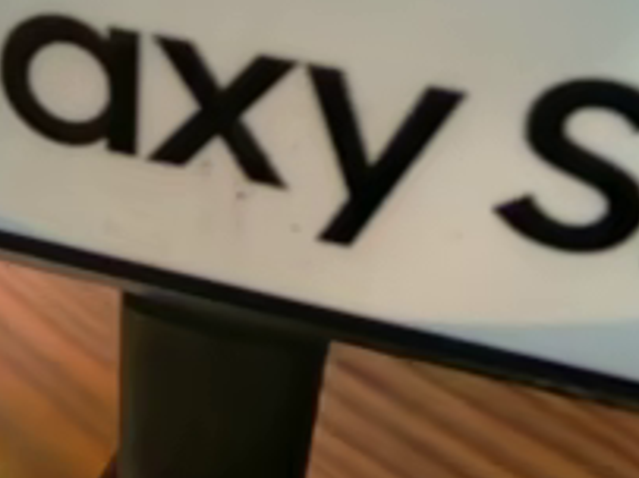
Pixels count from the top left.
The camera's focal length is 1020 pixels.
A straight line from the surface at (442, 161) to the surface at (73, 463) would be 23.1 centimeters long.
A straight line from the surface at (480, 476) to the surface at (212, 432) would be 14.0 centimeters long.
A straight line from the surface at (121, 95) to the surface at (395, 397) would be 16.0 centimeters long.
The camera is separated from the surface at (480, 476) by 19.9 centimeters.
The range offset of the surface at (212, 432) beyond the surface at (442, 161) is 2.1 centimeters.
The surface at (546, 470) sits 19.2 centimeters from the camera.
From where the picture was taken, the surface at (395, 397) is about 20.1 centimeters away.
